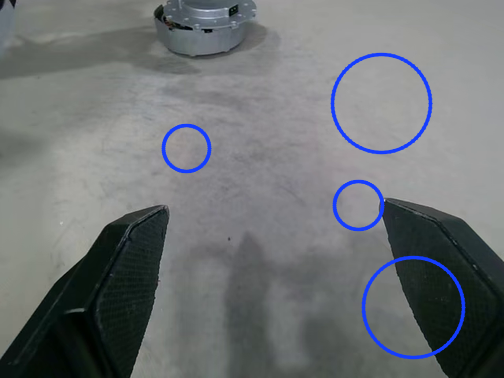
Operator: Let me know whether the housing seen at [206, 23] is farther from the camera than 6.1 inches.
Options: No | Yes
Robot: Yes
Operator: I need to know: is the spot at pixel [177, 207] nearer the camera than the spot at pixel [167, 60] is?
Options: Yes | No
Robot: Yes
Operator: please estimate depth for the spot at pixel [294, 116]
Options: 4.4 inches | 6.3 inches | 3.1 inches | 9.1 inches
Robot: 9.1 inches
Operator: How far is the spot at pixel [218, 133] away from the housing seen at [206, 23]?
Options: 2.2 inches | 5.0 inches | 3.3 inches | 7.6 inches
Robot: 5.0 inches
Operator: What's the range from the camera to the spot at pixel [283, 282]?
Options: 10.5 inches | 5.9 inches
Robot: 5.9 inches
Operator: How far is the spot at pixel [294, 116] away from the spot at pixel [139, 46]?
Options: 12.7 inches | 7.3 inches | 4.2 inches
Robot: 7.3 inches
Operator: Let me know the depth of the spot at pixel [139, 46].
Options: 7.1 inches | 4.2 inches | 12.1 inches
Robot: 12.1 inches
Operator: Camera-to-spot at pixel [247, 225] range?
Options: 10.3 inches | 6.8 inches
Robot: 6.8 inches
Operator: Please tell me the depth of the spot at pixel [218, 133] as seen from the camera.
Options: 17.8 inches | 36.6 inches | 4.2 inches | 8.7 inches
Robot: 8.7 inches
